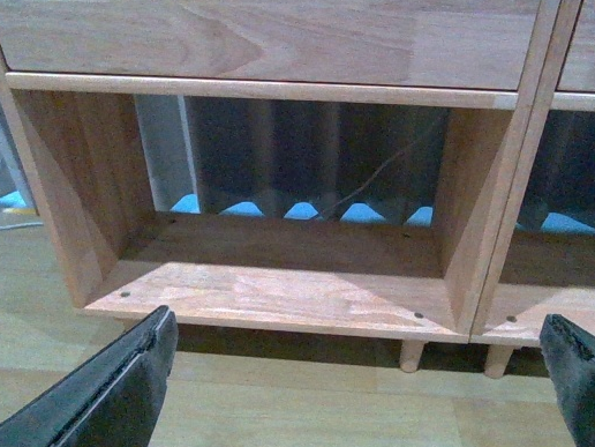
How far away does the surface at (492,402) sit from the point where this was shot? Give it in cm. 70.6 cm
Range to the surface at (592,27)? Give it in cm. 41.8 cm
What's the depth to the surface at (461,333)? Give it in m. 0.638 m
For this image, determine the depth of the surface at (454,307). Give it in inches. 26.3 in
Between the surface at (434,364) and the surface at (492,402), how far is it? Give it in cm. 10.8 cm
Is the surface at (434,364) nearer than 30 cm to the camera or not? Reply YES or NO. NO
